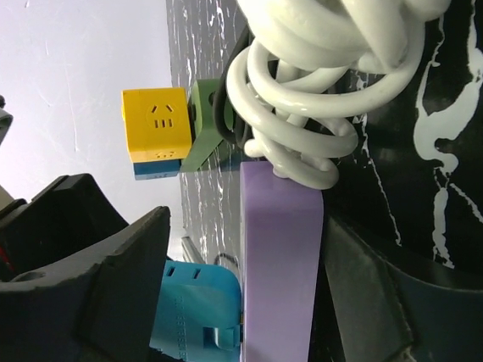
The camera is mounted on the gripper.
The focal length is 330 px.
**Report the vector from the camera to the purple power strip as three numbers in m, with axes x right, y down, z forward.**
(0.013, 0.015, 0.127)

